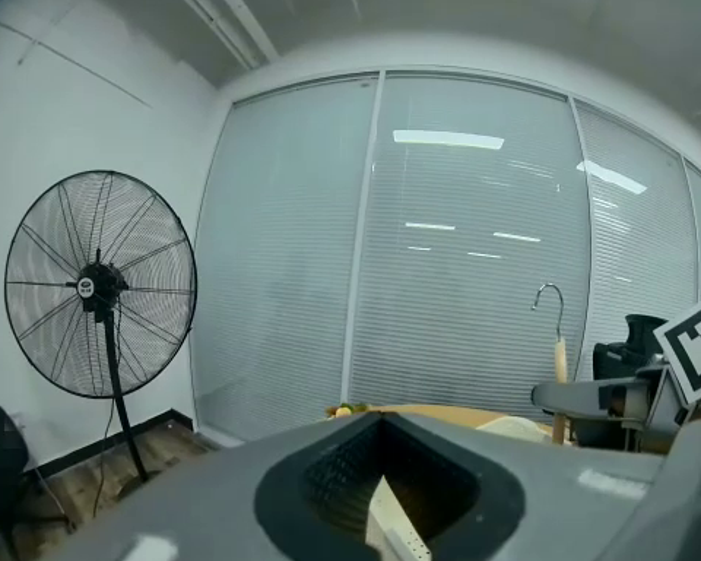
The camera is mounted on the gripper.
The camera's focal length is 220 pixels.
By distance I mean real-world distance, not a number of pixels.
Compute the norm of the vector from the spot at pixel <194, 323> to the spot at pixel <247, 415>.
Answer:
Straight line: 63.1 cm.
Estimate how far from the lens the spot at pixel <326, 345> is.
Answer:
Depth: 95.7 cm.
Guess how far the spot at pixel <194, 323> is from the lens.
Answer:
Close to 121.5 cm.
